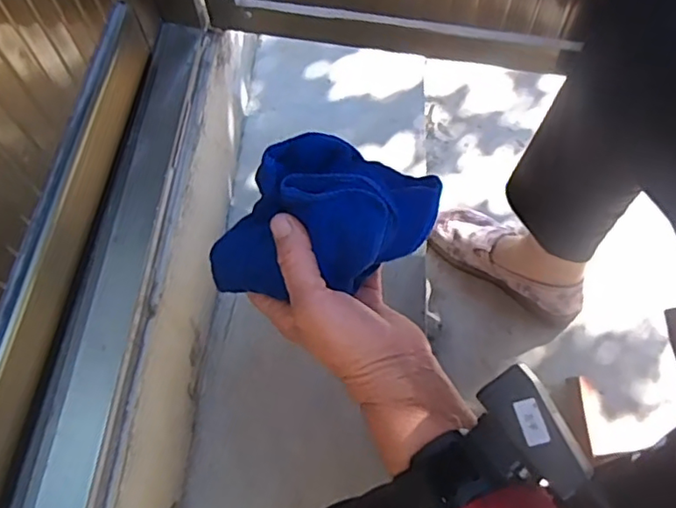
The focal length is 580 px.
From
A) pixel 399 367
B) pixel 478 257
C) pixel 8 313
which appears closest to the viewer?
pixel 399 367

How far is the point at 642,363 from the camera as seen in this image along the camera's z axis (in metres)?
0.81

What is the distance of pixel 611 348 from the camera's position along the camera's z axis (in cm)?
82.0

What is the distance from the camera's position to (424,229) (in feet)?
1.27

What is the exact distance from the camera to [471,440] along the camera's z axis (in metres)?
0.32

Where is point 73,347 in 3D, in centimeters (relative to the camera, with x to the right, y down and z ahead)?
(-23.6, 8.3, 52.1)

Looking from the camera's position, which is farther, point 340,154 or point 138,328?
point 138,328

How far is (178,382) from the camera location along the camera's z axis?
59.0 centimetres

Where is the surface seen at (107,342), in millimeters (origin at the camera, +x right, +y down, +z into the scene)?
(-205, 78, 520)

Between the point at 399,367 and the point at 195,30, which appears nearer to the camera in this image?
the point at 399,367

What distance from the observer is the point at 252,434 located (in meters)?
0.65

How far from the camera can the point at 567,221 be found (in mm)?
679

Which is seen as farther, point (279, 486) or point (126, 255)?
point (279, 486)

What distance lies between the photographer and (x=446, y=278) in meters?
0.88

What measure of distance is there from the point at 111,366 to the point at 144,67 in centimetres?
33.6

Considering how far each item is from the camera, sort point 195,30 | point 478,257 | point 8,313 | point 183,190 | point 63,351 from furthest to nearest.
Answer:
point 478,257
point 195,30
point 183,190
point 63,351
point 8,313

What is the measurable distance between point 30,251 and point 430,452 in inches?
14.29

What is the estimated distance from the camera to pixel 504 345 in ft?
2.71

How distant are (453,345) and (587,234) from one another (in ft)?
0.78

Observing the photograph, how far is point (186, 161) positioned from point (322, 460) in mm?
355

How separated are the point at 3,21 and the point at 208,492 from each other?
617mm

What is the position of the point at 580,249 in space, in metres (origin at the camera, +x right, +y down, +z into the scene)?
(0.300, -0.006, 0.721)

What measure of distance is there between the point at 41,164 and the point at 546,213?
69.6 centimetres
